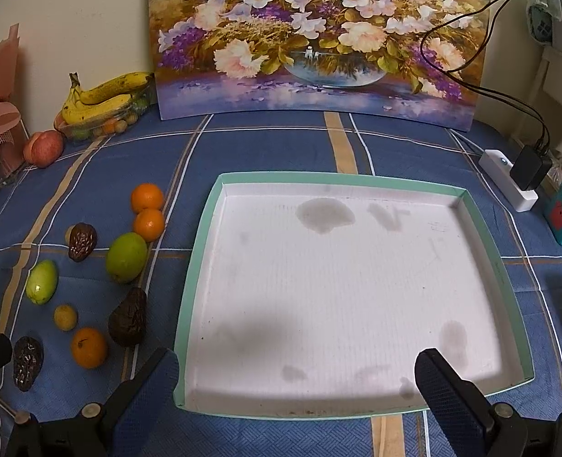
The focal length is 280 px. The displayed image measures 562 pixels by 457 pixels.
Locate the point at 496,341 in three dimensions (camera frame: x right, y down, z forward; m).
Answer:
(0.205, 0.099, 0.191)

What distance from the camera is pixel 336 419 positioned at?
0.16 metres

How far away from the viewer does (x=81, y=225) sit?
0.26m

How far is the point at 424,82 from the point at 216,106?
36.5 cm

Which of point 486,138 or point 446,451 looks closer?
point 446,451

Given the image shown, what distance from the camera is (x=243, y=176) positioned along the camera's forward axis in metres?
0.30

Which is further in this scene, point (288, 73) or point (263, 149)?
point (288, 73)

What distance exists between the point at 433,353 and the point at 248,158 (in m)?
0.32

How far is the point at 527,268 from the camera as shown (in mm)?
244

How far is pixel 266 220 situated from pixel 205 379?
6.49 inches

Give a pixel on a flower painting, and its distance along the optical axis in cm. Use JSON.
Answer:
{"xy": [319, 34], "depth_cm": 37.3}

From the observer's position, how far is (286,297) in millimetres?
230

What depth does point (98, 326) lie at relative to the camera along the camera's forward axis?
212mm

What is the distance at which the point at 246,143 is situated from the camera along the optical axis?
15.01 inches

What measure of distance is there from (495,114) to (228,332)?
717 millimetres

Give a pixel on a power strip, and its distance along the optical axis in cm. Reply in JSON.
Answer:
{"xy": [508, 183], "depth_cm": 32.2}

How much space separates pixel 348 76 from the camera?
0.41 meters

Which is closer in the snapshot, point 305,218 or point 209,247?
point 209,247

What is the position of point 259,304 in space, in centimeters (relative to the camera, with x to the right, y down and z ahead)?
(-1.8, 6.2, 22.6)
